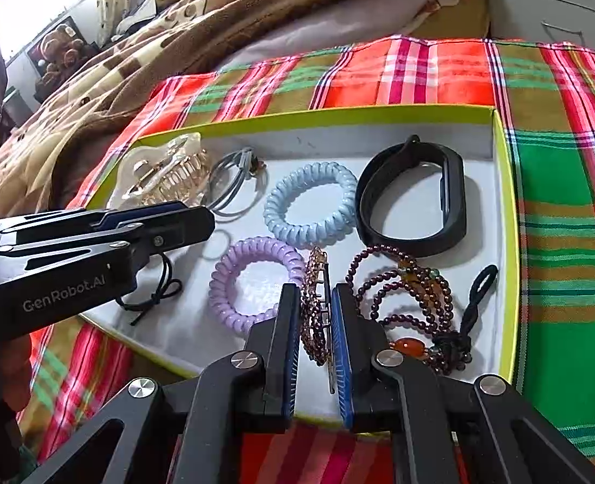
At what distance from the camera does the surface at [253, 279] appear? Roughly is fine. About 0.17 m.
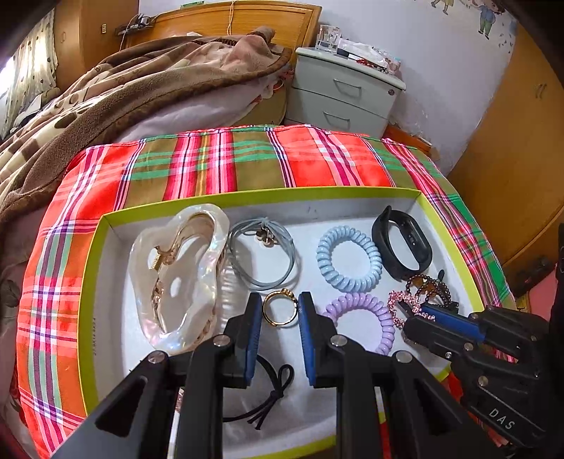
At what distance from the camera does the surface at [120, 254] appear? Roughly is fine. About 0.13 m.
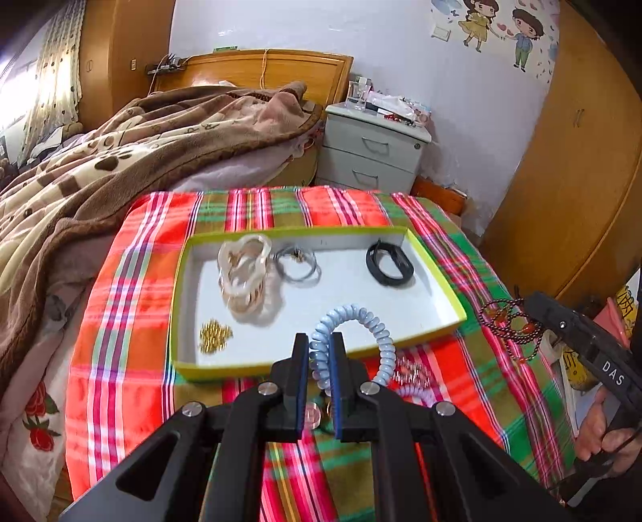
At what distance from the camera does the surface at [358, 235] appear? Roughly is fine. About 0.30 m.
